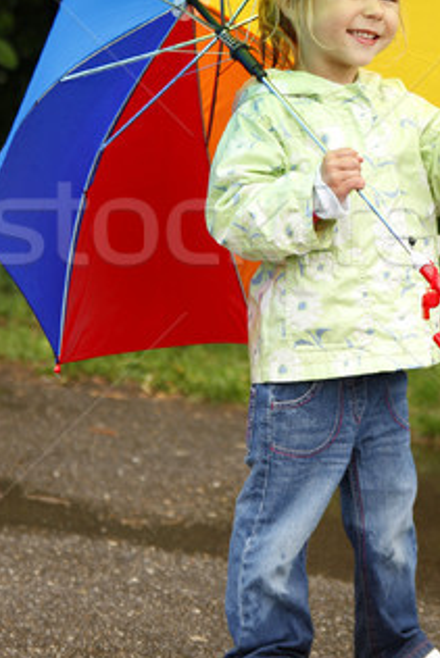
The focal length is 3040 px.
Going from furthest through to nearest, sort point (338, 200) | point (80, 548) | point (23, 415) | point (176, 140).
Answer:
point (23, 415) > point (80, 548) > point (176, 140) > point (338, 200)

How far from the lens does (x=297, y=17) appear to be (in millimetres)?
6046

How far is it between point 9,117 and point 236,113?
10.9 meters

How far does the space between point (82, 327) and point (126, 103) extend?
22.5 inches

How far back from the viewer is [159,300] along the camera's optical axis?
683cm

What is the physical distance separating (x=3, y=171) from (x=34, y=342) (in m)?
6.64

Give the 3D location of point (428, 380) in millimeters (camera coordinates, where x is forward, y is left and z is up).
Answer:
(11735, -806, -198)

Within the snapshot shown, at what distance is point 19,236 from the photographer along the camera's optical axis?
639 centimetres

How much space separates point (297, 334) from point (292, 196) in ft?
1.18

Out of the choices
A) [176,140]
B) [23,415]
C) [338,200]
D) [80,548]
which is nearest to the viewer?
[338,200]

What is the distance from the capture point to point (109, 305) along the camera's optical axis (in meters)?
6.73

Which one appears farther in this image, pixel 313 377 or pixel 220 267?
pixel 220 267

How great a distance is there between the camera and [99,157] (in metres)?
6.42

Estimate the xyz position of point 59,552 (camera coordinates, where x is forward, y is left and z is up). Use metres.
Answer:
(8.07, 0.42, -0.59)

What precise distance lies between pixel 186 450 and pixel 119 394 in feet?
4.91

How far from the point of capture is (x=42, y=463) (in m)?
9.92

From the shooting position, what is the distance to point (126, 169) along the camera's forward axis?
655cm

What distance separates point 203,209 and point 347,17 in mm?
1042

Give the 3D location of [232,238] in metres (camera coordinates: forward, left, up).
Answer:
(5.73, -0.02, 0.17)

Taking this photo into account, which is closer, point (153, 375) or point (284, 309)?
point (284, 309)

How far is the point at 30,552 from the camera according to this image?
8.03 meters

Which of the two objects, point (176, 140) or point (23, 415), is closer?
point (176, 140)

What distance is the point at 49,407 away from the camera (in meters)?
11.3
